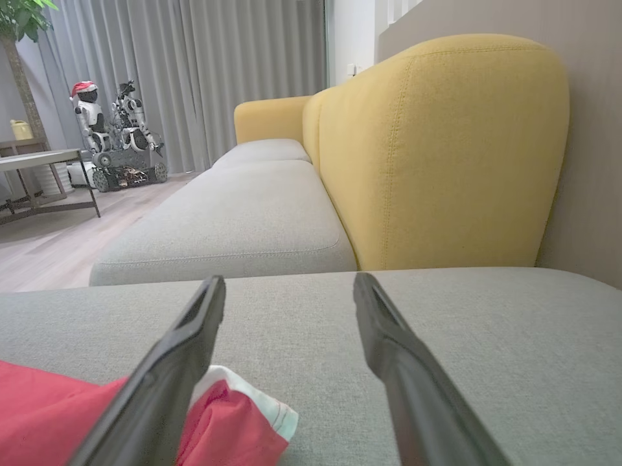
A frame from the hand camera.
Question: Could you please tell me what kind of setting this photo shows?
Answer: An indoor room with a sofa

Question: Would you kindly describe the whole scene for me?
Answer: Two gripper fingers reach over a light grey seat, where a piece of red fabric with a white edge lies at the lower left. A long sofa with grey cushions and a yellow back stretches away beyond it. In the background there are robots, one wearing a red and white hat, along with a table, a plant and grey curtains.

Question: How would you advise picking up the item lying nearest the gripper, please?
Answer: Pinch a raised fold of the red and white fabric gently between the fingers and lift it slowly, since it is soft and may droop.

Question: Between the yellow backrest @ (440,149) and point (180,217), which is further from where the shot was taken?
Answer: The farther one is point (180,217).

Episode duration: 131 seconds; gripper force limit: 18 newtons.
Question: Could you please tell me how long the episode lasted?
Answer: The episode lasted 131 seconds.

